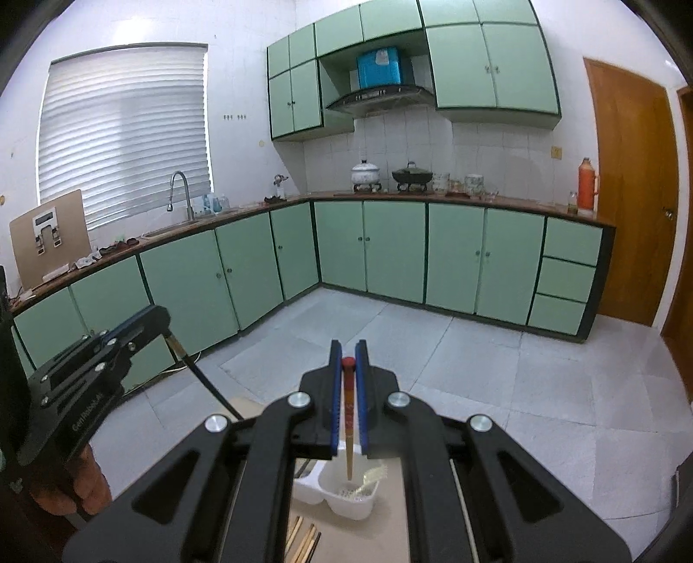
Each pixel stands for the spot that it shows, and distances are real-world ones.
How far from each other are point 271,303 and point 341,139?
1621 mm

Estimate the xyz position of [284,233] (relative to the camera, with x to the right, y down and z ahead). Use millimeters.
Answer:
(-461, -368, 1874)

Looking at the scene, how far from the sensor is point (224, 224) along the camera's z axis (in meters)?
1.429

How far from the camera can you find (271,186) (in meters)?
2.290

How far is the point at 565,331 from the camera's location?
1.229 m

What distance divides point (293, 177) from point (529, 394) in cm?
260.8

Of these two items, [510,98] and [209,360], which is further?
[209,360]

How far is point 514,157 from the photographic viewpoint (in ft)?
4.853

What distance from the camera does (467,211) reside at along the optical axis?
138.1 centimetres

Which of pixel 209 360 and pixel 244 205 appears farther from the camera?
pixel 244 205

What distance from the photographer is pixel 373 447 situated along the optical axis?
6.3 centimetres

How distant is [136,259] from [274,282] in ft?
3.275

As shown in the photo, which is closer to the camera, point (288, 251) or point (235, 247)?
point (235, 247)

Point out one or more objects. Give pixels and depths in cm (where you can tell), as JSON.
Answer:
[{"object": "tan table", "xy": [390, 520]}, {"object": "holder", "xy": [345, 503], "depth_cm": 23.6}, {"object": "tiled floor", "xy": [477, 368], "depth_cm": 122.0}, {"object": "red-topped wooden chopstick", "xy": [349, 433]}, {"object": "pale yellow utensil", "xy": [373, 477], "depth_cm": 25.8}]

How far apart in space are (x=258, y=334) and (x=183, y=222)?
0.945 meters

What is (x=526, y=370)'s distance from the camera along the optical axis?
113.1cm

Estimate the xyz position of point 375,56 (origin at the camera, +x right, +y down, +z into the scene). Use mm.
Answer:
(204, -1711, 1441)

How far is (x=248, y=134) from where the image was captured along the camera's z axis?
194.8 centimetres
